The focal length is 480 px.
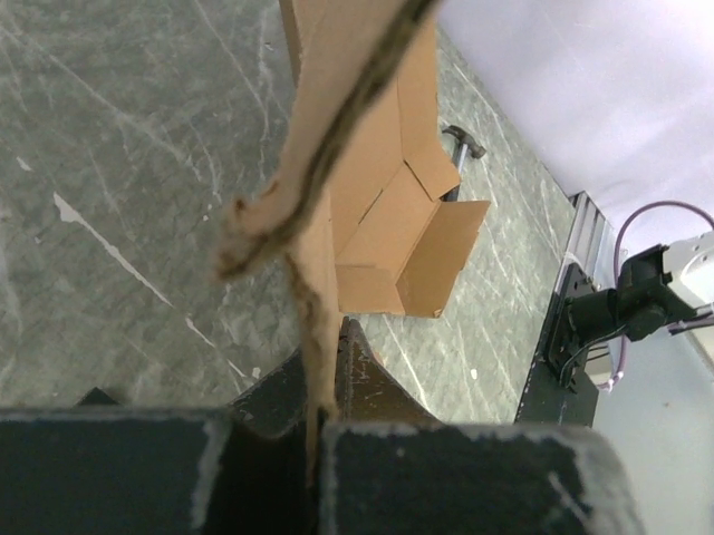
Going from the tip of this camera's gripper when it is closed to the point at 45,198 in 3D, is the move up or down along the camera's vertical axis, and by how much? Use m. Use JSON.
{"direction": "up", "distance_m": 0.061}

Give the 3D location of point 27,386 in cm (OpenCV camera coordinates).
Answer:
(-18.2, 6.6, 26.4)

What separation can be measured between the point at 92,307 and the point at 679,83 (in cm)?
77.5

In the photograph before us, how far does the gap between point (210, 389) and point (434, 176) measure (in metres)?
0.296

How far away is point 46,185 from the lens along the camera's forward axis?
0.304 metres

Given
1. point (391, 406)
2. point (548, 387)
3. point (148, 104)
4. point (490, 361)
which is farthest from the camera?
point (548, 387)

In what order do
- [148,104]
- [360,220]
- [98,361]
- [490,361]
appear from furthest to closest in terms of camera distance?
[490,361]
[360,220]
[148,104]
[98,361]

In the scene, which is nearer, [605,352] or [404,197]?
[404,197]

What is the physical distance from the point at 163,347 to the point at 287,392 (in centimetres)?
25.6

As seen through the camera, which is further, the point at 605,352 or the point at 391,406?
the point at 605,352

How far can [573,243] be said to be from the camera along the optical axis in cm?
74.0

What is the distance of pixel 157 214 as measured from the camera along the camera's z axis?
0.344 m

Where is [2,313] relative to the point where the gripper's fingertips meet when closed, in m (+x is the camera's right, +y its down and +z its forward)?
(-0.193, 0.008, 0.119)

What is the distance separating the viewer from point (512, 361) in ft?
1.784

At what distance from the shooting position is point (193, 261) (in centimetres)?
34.8

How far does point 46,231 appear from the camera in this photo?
0.969ft

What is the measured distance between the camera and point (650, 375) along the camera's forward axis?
75.6 cm

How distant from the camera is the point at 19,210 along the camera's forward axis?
290 millimetres

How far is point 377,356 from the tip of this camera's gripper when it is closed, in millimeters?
282

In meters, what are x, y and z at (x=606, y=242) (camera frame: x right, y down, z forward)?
(0.426, -0.043, 0.815)

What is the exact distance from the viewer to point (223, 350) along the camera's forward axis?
0.340 metres

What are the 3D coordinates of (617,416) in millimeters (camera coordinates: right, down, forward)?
(354, 202, 645)

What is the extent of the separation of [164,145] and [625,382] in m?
0.680

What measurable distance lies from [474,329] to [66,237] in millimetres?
389

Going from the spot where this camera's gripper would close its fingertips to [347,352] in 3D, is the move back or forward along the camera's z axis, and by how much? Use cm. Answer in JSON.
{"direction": "back", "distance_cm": 3.8}

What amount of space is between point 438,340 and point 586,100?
0.501 m

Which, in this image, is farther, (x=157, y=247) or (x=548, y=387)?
(x=548, y=387)
